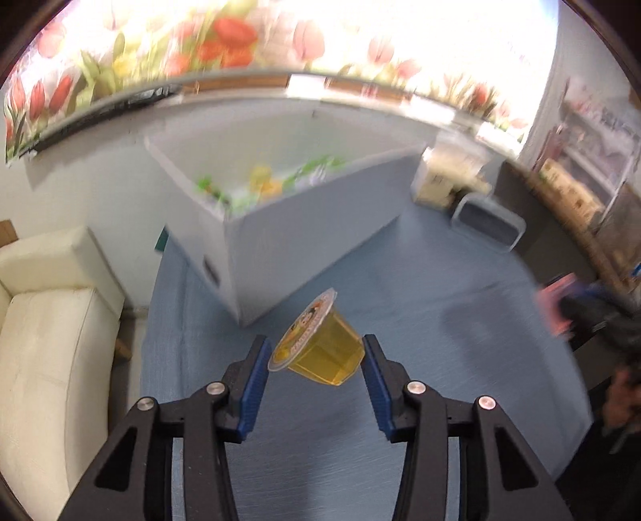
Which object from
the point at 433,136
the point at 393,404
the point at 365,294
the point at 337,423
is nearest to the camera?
the point at 393,404

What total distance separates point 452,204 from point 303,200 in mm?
354

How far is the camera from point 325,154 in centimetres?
39.6

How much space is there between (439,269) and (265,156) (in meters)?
0.31

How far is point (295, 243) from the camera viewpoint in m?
0.20

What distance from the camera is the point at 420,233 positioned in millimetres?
344

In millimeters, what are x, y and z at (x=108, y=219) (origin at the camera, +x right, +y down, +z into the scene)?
(-549, -150, 466)

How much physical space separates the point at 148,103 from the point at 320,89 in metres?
0.40

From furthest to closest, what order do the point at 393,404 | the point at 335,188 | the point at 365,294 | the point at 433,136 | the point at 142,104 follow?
the point at 433,136
the point at 142,104
the point at 365,294
the point at 335,188
the point at 393,404

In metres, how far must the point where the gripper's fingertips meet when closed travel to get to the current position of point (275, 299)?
0.11

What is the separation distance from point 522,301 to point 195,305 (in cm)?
43.8

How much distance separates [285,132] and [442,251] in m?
0.31

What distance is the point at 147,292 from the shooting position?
71.2 centimetres

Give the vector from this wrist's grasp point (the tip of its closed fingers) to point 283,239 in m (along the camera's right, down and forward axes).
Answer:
(-0.024, -0.063, 0.053)

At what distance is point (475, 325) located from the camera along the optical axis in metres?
0.24

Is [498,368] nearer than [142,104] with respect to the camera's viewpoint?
Yes

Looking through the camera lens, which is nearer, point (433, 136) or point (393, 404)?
point (393, 404)

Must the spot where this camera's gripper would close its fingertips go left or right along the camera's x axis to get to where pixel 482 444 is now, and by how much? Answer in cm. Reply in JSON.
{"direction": "right", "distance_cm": 4.4}

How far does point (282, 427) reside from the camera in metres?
0.16

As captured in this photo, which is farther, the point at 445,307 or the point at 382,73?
the point at 382,73

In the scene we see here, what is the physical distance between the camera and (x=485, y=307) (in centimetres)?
26.3

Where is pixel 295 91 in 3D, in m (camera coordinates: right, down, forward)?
(-0.044, -0.385, 0.406)

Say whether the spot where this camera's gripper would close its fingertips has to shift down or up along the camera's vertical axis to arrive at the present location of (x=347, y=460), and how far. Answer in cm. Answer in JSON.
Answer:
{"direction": "down", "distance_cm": 10.2}

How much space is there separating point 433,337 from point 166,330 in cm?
26.0

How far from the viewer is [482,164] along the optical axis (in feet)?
1.17

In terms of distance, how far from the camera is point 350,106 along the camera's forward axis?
41.9cm

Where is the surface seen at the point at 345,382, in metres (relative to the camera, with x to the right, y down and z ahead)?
(0.024, 0.087, 0.189)
